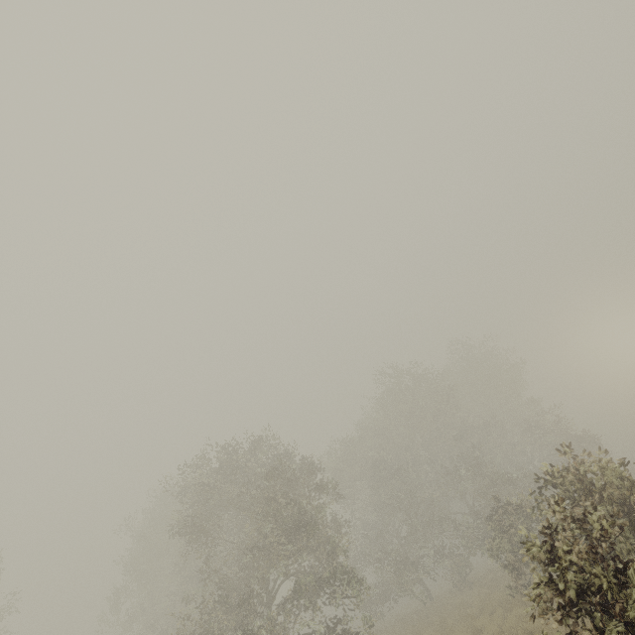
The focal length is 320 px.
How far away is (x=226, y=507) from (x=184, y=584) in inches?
437

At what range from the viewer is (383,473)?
25203 millimetres

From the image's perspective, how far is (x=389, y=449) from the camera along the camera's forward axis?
27750 mm

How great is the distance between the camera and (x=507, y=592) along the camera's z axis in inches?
544

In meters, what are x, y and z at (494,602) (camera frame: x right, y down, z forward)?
(8.15, 13.13, 14.61)

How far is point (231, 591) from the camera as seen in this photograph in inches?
674

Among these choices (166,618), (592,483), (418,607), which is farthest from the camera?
(418,607)

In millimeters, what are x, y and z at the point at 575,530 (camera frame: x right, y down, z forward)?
(4674, 3849, 5742)

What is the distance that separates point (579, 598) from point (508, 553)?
11.5 metres

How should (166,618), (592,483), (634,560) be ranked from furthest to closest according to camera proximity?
(166,618) → (592,483) → (634,560)

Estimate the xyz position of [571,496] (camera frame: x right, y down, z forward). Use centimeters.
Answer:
(677, 478, 848)

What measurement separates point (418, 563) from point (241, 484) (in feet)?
57.7

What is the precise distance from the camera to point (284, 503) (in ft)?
47.5

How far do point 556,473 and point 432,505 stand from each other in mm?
20436

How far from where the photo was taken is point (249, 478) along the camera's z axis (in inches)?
694

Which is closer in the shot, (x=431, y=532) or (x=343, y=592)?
(x=343, y=592)

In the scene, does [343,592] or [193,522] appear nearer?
[343,592]

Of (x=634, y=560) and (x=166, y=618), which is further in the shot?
(x=166, y=618)

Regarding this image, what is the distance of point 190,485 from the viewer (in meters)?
16.6

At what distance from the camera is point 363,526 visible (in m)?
29.2

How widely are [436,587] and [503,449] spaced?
19.1m

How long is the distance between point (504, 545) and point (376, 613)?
59.2 ft

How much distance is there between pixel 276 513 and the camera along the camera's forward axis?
1409 cm
